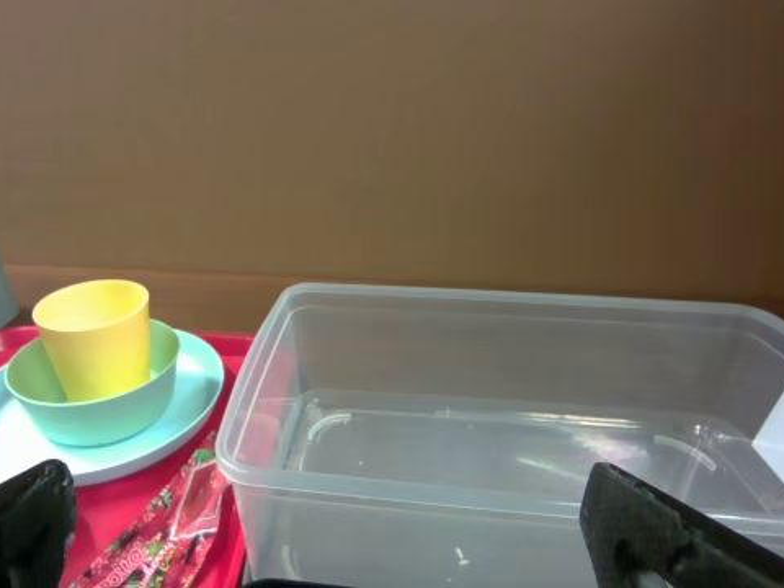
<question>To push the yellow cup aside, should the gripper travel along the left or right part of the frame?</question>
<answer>left</answer>
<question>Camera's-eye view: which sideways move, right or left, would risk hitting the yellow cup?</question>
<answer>left</answer>
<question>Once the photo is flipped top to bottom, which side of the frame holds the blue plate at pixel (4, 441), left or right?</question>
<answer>left</answer>
